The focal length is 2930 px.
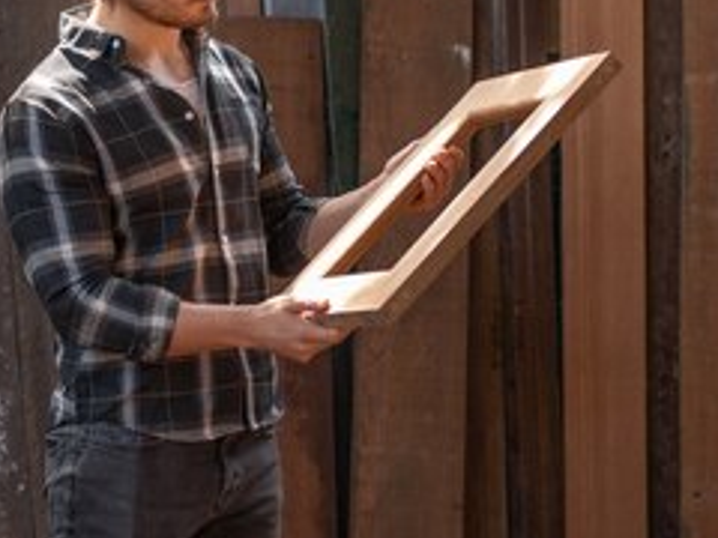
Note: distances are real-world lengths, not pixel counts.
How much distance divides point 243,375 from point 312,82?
1155 mm

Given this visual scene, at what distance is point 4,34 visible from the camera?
5284 millimetres

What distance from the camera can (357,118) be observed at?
537 cm

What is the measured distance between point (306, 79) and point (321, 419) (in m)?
0.62

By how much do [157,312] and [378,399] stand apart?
1295 mm

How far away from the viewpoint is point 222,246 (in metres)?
4.27

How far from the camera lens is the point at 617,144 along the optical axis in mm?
5232

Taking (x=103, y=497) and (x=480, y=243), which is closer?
(x=103, y=497)

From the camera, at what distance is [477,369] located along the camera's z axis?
212 inches

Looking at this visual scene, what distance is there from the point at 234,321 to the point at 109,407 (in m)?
0.27

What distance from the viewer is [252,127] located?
4.39 metres

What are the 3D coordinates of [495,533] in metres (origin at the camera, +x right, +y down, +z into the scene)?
(0.25, 0.49, 5.41)

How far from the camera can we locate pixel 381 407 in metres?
5.29

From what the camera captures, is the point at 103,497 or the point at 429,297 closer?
the point at 103,497

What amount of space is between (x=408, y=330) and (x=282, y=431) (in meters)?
0.31

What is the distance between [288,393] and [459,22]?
74 centimetres

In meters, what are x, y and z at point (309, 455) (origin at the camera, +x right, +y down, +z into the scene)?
(-0.09, 0.34, 5.34)

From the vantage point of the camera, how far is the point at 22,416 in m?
5.36

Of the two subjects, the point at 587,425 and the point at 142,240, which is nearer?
the point at 142,240

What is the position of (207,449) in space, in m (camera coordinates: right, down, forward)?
(-0.22, 0.26, 4.21)

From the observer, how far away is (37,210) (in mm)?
4080
